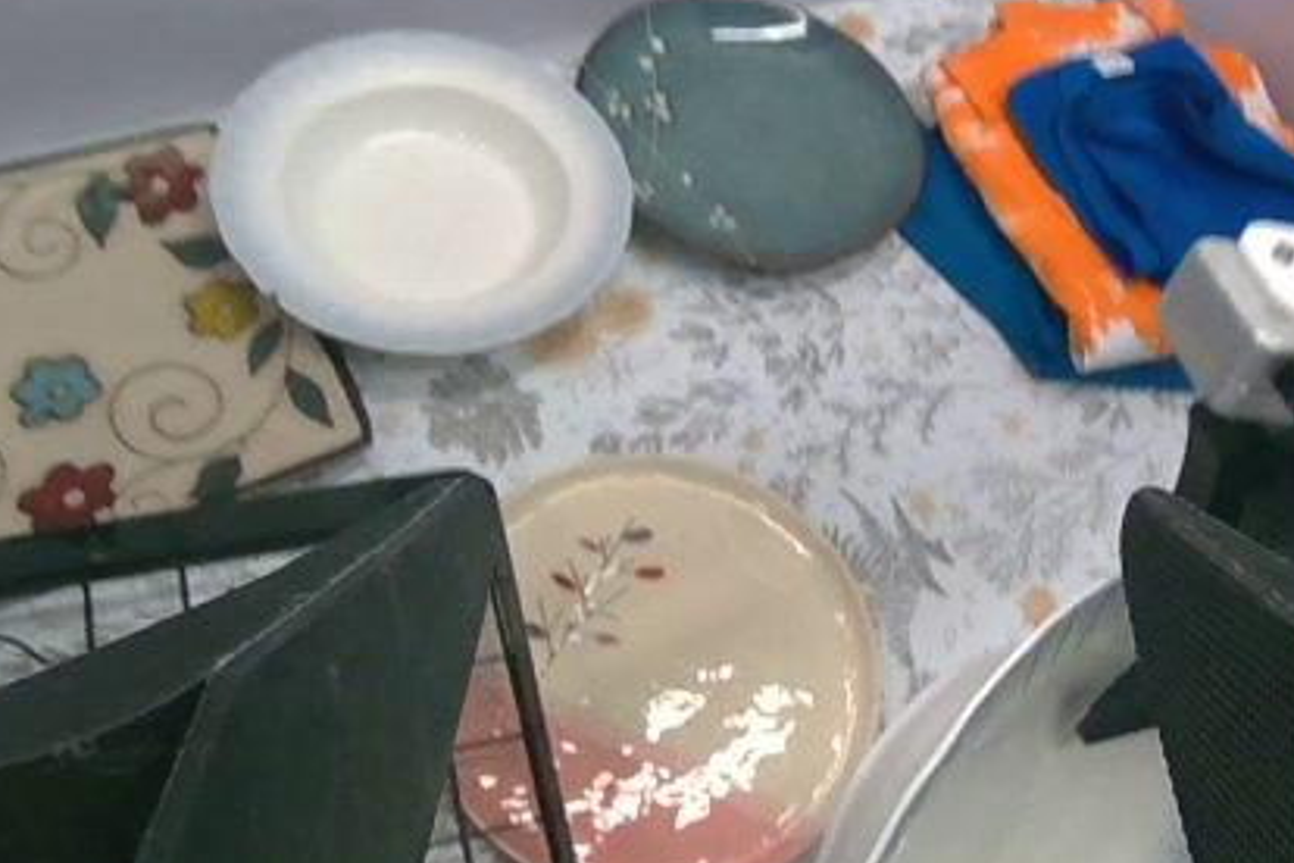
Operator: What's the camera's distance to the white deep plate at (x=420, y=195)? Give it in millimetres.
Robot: About 654 millimetres
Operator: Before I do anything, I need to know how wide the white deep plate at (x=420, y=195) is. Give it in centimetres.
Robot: About 20.6 centimetres
